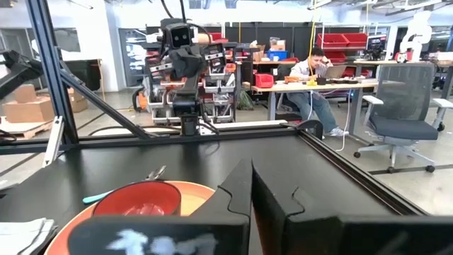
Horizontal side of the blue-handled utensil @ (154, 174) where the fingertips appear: right
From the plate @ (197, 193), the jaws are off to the right as seen in the photo.
